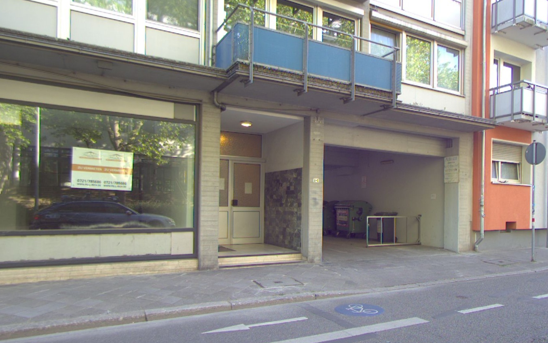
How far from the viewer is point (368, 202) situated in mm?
15186

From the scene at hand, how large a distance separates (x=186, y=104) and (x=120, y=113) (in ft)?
4.11

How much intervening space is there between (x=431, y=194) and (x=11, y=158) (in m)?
12.4

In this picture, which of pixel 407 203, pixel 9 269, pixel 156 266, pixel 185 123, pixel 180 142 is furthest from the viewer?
pixel 407 203

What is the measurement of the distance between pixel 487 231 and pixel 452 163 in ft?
8.51

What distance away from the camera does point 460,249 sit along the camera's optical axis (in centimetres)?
1145

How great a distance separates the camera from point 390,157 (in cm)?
1457

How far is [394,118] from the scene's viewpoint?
1063 centimetres

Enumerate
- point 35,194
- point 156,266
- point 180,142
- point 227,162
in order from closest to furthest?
1. point 156,266
2. point 180,142
3. point 227,162
4. point 35,194

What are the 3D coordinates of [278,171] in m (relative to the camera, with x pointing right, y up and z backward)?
(0.13, -0.01, -10.67)

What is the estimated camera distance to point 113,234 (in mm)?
7665

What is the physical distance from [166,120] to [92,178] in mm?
1787

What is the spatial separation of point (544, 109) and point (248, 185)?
9222 millimetres

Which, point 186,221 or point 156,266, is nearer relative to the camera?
point 156,266

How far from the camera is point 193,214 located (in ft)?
27.5

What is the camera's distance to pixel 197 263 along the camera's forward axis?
26.9 ft

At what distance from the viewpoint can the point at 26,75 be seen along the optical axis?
23.9ft

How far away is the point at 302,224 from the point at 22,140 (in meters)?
8.80

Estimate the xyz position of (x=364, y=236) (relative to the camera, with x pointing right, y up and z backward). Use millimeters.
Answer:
(3495, -2388, -14951)

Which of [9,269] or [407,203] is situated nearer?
[9,269]

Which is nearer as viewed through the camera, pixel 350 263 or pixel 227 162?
pixel 350 263

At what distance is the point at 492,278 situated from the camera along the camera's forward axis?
8012mm

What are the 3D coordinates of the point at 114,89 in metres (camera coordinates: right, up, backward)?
(-2.95, 1.45, -7.83)
